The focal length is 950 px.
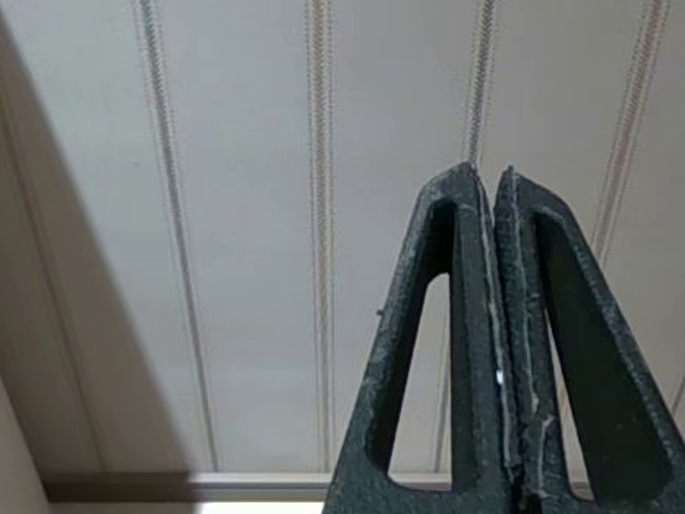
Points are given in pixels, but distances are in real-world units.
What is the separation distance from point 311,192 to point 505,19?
0.706 ft

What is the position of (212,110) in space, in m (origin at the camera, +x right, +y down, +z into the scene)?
(-0.096, -0.110, 0.711)

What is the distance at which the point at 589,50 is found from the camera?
633mm

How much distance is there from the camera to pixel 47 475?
106.7cm

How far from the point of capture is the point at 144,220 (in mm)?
795

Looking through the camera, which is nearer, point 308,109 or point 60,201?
point 308,109

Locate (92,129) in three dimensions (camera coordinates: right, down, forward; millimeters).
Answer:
(-191, -98, 737)

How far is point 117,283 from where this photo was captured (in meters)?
0.85

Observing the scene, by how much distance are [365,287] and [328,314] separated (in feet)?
0.16

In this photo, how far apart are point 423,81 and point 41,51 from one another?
278 mm

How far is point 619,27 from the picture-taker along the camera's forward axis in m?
0.62

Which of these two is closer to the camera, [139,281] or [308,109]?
[308,109]

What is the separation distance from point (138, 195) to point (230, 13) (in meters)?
0.19

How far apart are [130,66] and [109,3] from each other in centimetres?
5.1

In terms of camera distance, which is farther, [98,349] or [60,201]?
[98,349]

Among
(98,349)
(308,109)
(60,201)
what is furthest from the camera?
(98,349)

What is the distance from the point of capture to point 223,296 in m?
0.85

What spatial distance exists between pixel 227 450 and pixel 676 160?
1.859 ft

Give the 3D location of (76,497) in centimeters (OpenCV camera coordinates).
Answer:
(-29.1, 26.4, 106.3)

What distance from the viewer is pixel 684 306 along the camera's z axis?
0.79 metres

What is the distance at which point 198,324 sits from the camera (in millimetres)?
879

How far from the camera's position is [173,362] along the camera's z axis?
3.018 feet

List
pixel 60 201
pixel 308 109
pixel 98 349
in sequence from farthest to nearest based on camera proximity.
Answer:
pixel 98 349, pixel 60 201, pixel 308 109
